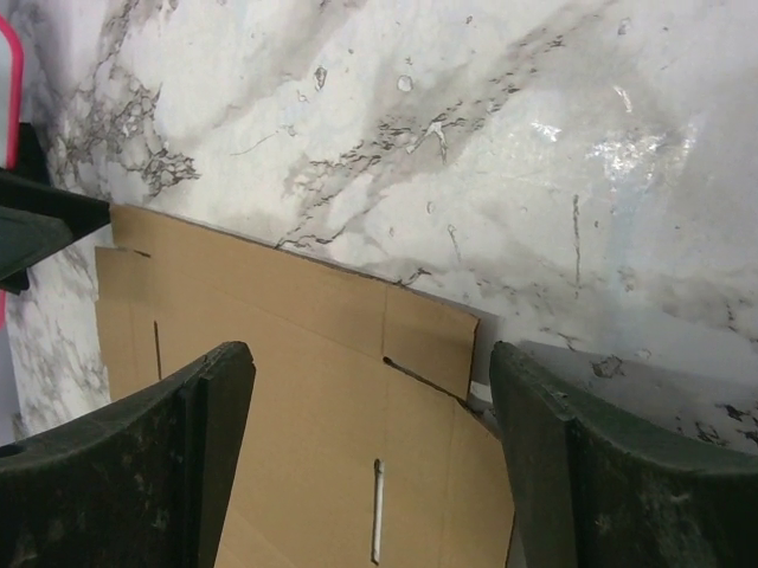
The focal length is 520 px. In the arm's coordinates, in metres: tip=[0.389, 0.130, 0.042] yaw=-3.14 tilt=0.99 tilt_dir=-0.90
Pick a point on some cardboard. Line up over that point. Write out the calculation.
Cardboard: at (372, 472)
Where the gripper would land: (431, 334)
Error right in the image ≈ -0.030 m
Error up in the image ≈ -0.061 m
Image right, in the arm's axes = (cos(yaw), sin(yaw)) = (cos(-3.14), sin(-3.14)) = (-1.000, -0.002)
Image up, in the arm's axes = (-sin(yaw), cos(yaw)) = (0.002, -1.000)
Move = error right * image right + error up * image up = -0.030 * (-1.000, -0.002) + (-0.061) * (0.002, -1.000) = (0.030, 0.061) m
Target = tip + move = (0.389, 0.130) + (0.030, 0.061) = (0.419, 0.191) m
Length of the move = sqrt(0.030^2 + 0.061^2) = 0.068 m
Already lined up (within 0.02 m)? 0.068 >= 0.02, so no
